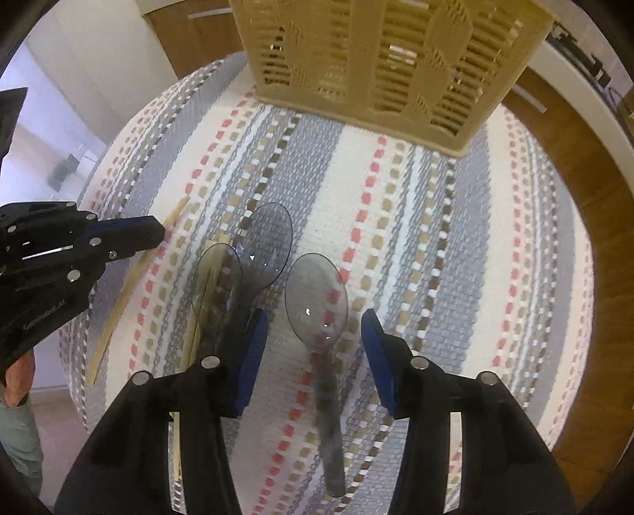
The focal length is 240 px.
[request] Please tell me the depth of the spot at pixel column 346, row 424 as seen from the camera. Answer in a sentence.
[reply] Its depth is about 12 cm.
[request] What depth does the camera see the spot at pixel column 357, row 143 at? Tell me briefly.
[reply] Roughly 16 cm from the viewpoint.
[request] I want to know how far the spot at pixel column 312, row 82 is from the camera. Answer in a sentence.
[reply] The spot at pixel column 312, row 82 sits about 14 cm away.
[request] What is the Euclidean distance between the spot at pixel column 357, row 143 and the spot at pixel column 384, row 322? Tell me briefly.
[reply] 12 cm or so.
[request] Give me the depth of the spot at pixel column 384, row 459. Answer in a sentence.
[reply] It's 11 cm away.
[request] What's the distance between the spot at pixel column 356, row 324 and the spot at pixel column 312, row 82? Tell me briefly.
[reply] Approximately 16 cm.
